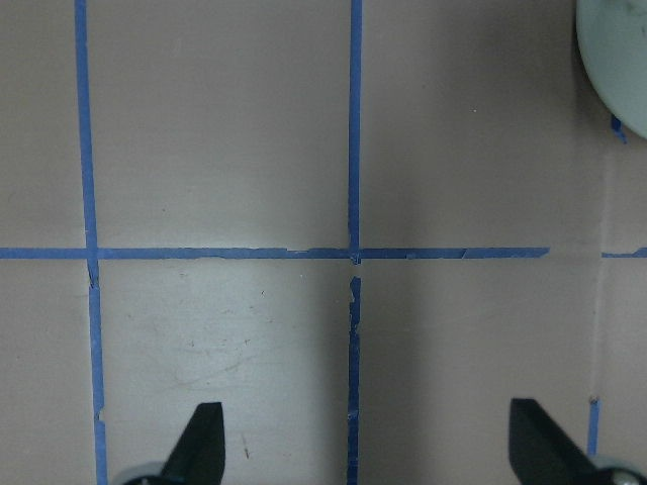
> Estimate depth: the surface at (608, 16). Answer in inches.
It's roughly 15 in from the lens.
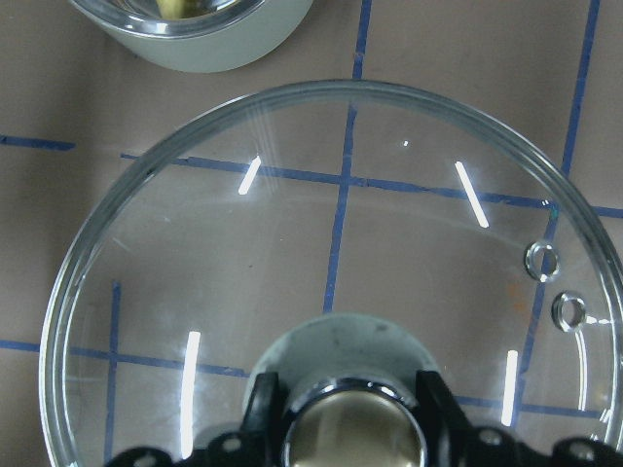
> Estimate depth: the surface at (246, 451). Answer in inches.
It's roughly 4 in from the lens.
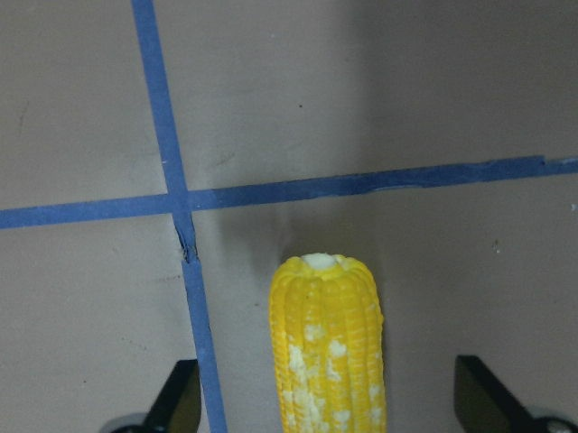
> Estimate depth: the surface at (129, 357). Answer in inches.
It's roughly 9 in from the lens.
